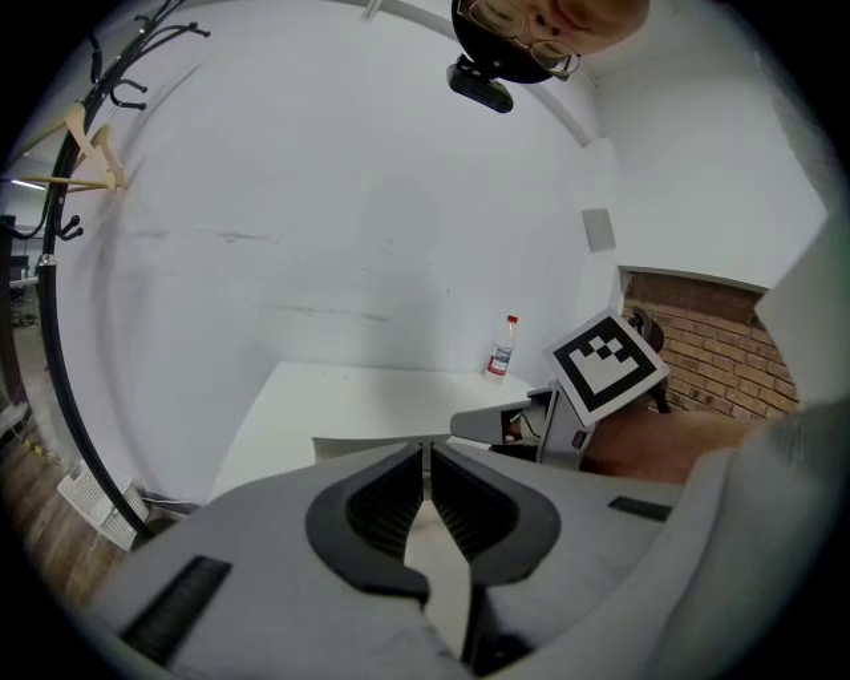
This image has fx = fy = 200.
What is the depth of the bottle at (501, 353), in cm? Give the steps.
Actual size ≈ 22.3 cm
Endpoints: (492, 381), (514, 316)
Size in the image = √((514 - 492)² + (381 - 316)²) = 69 px
Distance = focal length · actual size / size in the image = 200 · 22.3 / 69 = 64.6 cm
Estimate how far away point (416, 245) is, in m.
0.52
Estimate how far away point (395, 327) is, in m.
0.55
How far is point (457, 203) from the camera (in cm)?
53.5
